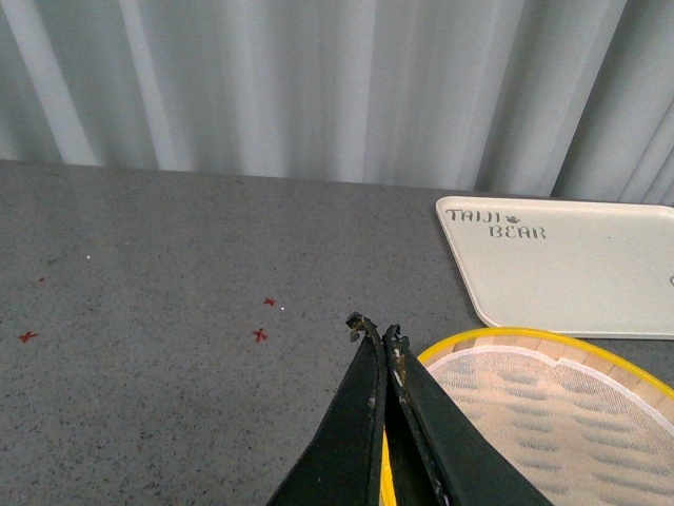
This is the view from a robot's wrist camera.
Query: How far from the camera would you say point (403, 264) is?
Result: 50.1 cm.
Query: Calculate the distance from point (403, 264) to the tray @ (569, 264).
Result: 20.8 cm.
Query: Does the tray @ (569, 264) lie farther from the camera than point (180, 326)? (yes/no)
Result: Yes.
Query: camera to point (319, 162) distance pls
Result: 66.8 cm.
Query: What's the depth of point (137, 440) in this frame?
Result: 30.0 cm.
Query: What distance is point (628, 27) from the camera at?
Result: 53.2 cm.
